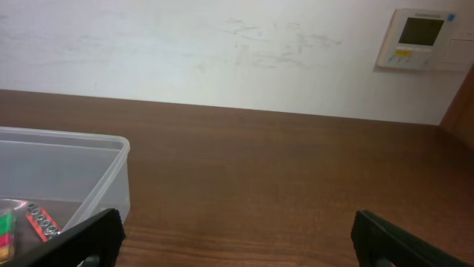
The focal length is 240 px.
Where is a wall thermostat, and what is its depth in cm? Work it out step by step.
Position in the image: (420, 30)
Edge pixels: (385, 37), (448, 42)
Size in the image = √((448 - 385)² + (42 - 37)²) = 63 px
Actual size ≈ 14.5 cm
Depth = focal length × actual size / size in the image = 240 × 14.5 / 63 = 55.2 cm
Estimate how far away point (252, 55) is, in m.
0.569
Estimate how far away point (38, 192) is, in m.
0.308
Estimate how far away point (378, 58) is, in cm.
56.7
